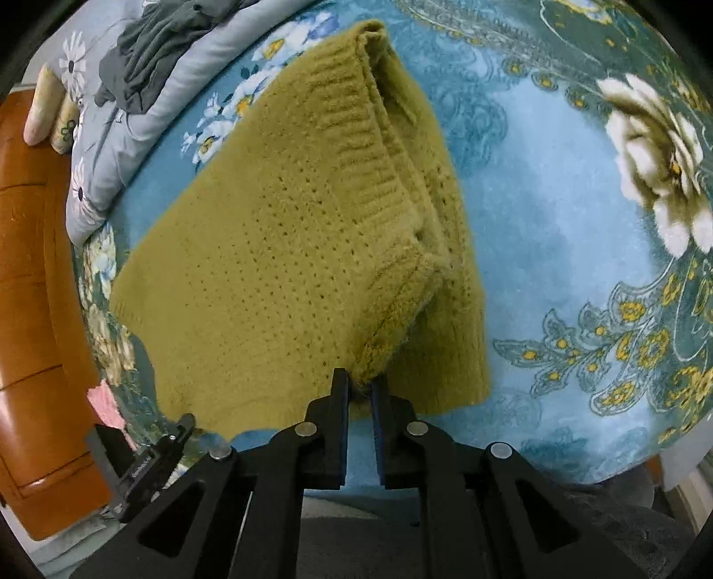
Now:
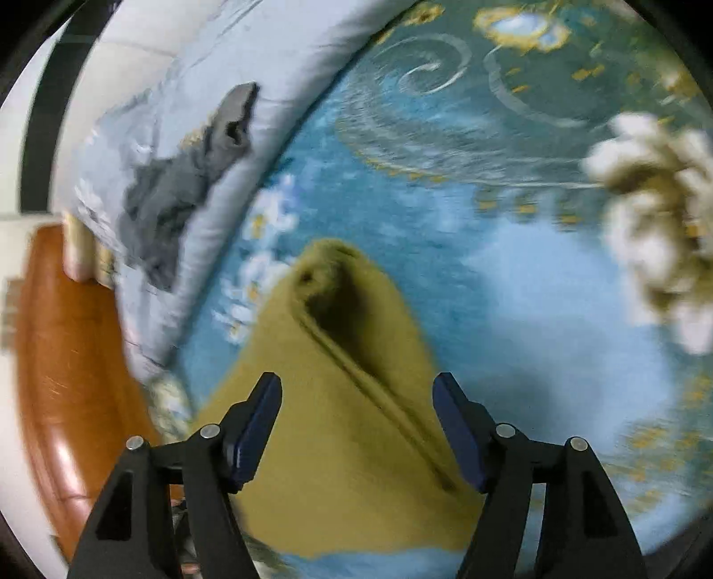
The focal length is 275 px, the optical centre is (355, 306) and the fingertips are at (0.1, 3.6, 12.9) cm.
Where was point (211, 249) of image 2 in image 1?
[214, 65]
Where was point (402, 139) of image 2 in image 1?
[452, 12]
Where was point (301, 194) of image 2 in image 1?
[335, 26]
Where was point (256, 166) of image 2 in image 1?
[296, 1]
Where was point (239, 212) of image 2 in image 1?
[257, 38]
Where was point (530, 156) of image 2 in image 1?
[556, 58]
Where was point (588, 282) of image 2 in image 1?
[591, 146]
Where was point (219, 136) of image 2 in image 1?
out of view
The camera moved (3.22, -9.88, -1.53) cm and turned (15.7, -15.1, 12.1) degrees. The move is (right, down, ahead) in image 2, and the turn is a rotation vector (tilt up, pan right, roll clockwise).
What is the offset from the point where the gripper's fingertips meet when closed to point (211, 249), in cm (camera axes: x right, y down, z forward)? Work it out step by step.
Match in image 1: (214, 65)
Lens distortion: too large to triangulate
Estimated depth ≈ 29.9 cm
Right of the camera ≈ -17.6 cm
Down from the camera ≈ -6.9 cm
Offset = (right, down, depth) - fingertips = (-17.6, -6.9, 29.9) - (0.1, 3.6, 12.9) = (-17.7, -10.5, 17.0) cm
Between the fingers? no
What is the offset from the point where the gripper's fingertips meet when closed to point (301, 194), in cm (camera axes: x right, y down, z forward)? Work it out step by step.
Match in image 1: (335, 26)
Lens distortion: too large to triangulate
Estimated depth ≈ 23.3 cm
Right of the camera ≈ -4.9 cm
Down from the camera ≈ -10.2 cm
Offset = (right, down, depth) - fingertips = (-4.9, -10.2, 23.3) - (0.1, 3.6, 12.9) = (-5.0, -13.8, 10.4) cm
Between the fingers? no
